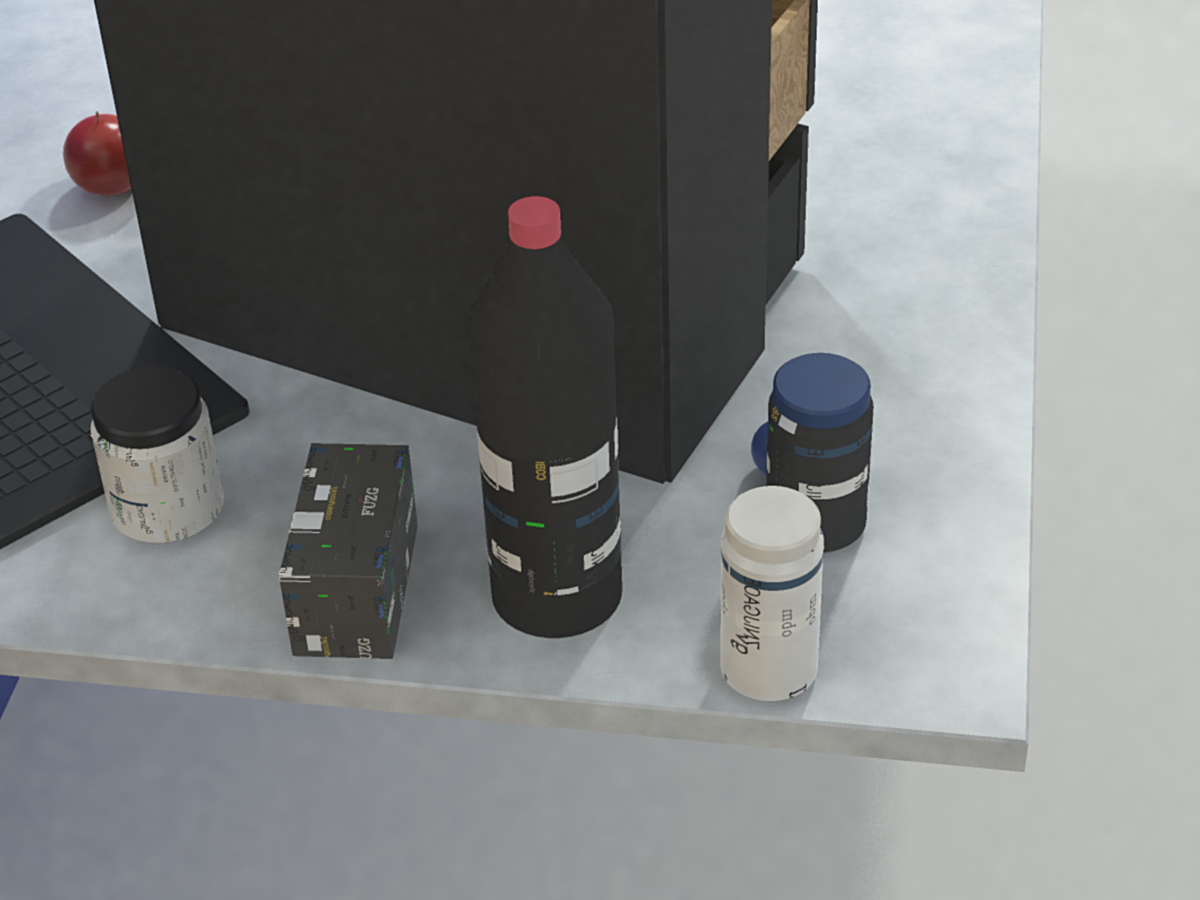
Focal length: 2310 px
(1) Roughly how far is the jar at x=771, y=593 from the spot at pixel x=798, y=650 in the actual scene? Report lengths in metres.
Solution: 0.06
(2) Estimate the distance between the camera and the jar at x=771, y=593. Report lengths in metres.
Solution: 1.40
(3) Looking at this photo, what's the depth of the box at x=349, y=551? Report lengths in metres.
Solution: 1.47
(4) is the spot at pixel x=162, y=126 nearer to camera compared to the bottle at x=547, y=432
Solution: No.
